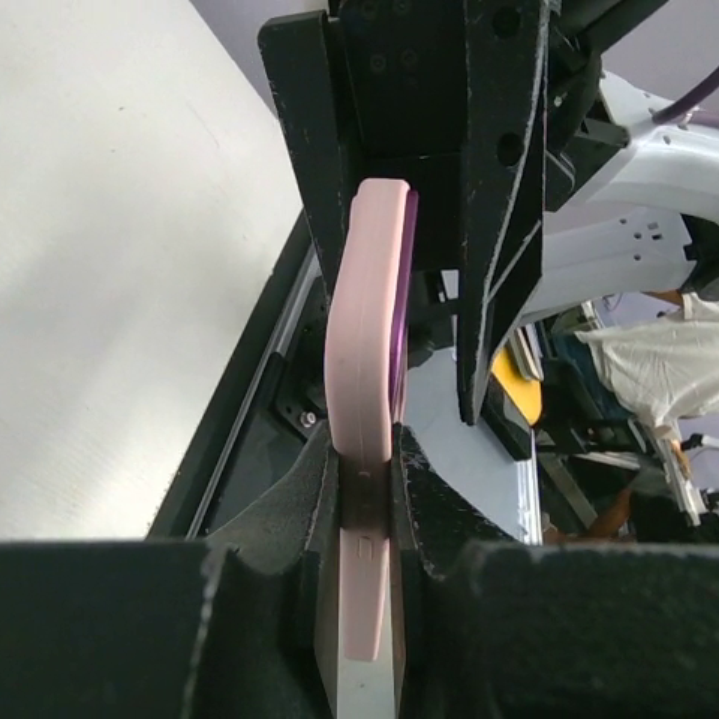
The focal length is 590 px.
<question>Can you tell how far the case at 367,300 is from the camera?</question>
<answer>I'd say 11.0 centimetres.</answer>
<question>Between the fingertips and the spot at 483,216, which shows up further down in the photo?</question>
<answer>The fingertips are further down in the photo.</answer>
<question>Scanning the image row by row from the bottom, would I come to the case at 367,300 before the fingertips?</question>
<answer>No.</answer>
